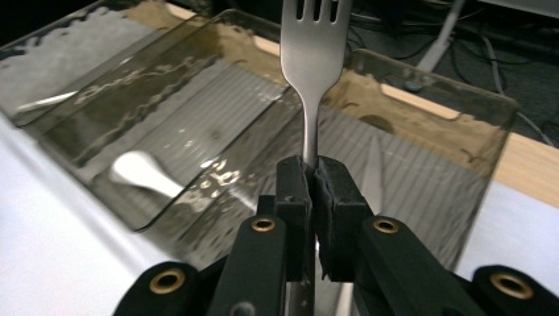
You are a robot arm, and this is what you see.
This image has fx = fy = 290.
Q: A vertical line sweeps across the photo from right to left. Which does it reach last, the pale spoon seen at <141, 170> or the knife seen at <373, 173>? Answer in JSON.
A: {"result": "the pale spoon"}
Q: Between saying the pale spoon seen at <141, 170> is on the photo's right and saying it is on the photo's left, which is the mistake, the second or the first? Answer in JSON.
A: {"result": "the first"}
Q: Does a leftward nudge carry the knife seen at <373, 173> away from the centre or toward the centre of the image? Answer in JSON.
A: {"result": "toward the centre"}
